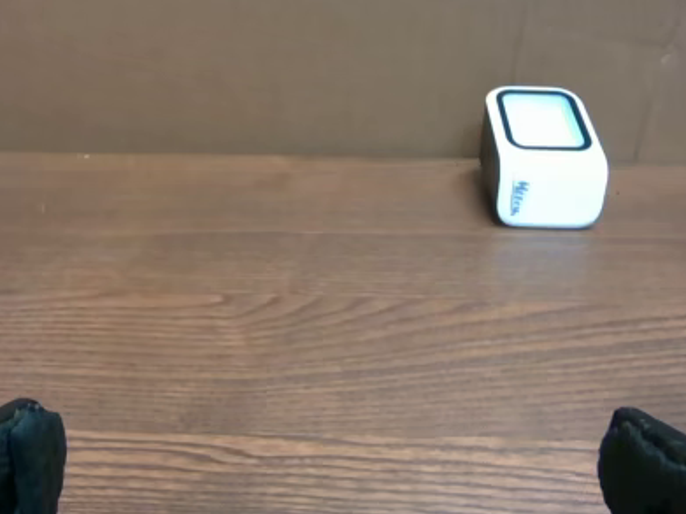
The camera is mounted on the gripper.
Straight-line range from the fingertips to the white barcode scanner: 42.8 centimeters.
